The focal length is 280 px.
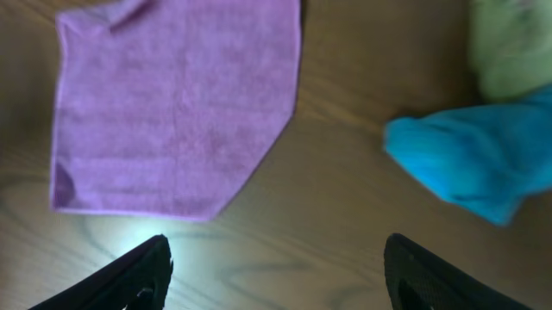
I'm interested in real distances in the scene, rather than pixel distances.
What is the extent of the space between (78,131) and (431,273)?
406mm

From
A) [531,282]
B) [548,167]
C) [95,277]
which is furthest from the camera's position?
[531,282]

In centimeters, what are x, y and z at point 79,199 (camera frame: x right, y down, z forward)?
(-24.3, 5.7, 34.8)

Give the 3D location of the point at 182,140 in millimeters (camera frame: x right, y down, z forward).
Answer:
(-115, -16, 353)

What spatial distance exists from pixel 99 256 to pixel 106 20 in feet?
0.990

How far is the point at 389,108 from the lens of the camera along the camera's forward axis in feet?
1.180

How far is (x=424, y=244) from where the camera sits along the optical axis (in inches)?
13.81

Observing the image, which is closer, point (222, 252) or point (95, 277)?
point (95, 277)

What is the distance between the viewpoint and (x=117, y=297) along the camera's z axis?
0.213 feet

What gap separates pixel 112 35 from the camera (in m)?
0.359

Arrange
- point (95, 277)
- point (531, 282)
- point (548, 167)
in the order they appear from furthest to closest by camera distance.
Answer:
point (531, 282), point (548, 167), point (95, 277)

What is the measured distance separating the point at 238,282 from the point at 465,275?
1.055 feet

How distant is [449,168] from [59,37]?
0.503 metres

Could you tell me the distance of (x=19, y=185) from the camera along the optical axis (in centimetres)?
34.9

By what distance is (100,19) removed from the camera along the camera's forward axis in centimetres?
36.0

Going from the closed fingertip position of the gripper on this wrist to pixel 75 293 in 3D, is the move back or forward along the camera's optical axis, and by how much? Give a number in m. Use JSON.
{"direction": "back", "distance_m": 0.037}

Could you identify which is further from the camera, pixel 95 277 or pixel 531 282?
pixel 531 282

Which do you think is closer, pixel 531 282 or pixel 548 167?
pixel 548 167

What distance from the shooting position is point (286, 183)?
1.157ft

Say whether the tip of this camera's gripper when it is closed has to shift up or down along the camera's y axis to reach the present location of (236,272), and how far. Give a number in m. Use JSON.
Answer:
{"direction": "down", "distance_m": 0.113}

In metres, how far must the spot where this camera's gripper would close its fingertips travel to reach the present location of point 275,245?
0.266

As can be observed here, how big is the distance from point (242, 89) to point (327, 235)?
214 millimetres

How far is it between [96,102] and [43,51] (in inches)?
3.80

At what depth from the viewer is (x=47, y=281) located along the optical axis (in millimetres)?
343

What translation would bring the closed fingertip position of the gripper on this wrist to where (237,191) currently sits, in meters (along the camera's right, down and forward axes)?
(-0.045, 0.013, 0.256)

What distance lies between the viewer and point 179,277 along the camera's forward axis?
0.345m

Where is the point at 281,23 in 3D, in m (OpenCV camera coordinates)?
(0.010, -0.169, 0.362)
